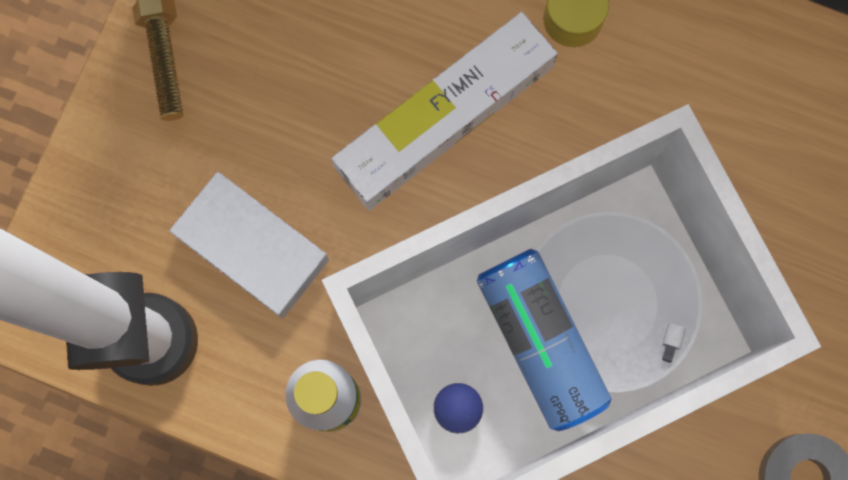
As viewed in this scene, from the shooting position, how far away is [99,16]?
170.2cm

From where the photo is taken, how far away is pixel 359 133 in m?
0.996

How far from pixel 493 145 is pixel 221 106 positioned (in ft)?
0.762

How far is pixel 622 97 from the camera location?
3.284 feet

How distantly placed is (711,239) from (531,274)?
0.152m

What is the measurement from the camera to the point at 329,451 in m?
0.949

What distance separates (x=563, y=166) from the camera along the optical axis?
2.845 feet

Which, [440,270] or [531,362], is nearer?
[531,362]

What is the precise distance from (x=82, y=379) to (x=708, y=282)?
20.36 inches

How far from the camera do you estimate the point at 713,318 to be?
96.5cm

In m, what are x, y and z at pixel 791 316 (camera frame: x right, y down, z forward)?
(0.264, 0.055, 0.848)

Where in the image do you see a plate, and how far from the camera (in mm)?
(624, 293), 965 mm

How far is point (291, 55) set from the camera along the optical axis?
3.306 feet

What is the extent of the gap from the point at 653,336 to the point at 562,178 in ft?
0.572

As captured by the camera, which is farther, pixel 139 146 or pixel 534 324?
pixel 139 146

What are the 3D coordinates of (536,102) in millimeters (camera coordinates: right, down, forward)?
(95, -116, 1000)

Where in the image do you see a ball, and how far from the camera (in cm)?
(458, 408), 91.3 cm

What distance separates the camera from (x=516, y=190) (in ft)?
2.835

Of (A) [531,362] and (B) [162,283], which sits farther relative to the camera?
(B) [162,283]
